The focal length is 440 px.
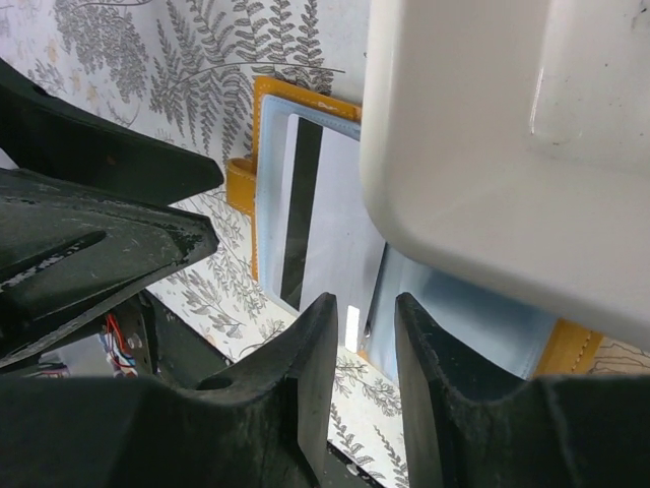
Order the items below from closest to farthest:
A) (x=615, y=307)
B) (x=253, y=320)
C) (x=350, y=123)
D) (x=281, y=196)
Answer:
(x=615, y=307) → (x=350, y=123) → (x=281, y=196) → (x=253, y=320)

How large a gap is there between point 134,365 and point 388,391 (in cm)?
31.6

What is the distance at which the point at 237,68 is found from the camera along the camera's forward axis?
0.207 meters

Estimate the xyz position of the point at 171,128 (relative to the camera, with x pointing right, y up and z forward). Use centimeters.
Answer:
(-8.9, 6.8, 26.8)

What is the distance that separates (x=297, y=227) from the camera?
185 millimetres

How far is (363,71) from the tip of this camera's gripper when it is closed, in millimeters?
82

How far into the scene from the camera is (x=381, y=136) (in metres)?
0.080

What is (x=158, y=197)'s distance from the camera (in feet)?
0.705

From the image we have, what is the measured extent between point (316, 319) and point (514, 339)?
6.2 cm

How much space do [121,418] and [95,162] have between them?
7.69 inches

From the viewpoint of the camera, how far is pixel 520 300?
6.7cm

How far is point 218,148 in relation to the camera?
0.777 feet

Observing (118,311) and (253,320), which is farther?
(118,311)

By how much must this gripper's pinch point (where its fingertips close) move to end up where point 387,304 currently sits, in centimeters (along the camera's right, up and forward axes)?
(0.9, -0.2, 1.2)

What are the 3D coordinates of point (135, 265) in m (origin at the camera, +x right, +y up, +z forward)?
(-0.066, -0.008, 0.161)

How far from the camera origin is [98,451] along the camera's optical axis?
1.25 inches

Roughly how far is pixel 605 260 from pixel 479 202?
0.091ft

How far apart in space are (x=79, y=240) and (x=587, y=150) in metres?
0.156

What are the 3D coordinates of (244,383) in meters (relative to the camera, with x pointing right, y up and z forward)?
(-0.013, -0.023, 0.075)

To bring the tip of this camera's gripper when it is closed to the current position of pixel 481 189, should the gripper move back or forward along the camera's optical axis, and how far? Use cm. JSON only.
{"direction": "back", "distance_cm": 5.5}

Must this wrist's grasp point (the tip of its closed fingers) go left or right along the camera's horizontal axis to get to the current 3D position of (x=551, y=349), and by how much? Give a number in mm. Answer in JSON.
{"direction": "right", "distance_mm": 52}

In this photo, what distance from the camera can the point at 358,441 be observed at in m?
0.218

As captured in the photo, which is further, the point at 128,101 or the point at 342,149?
the point at 128,101

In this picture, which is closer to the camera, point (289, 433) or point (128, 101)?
point (289, 433)

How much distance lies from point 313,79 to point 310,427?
134 millimetres

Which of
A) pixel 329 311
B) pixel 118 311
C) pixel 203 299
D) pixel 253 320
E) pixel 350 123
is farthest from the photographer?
pixel 118 311

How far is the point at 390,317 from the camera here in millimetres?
162
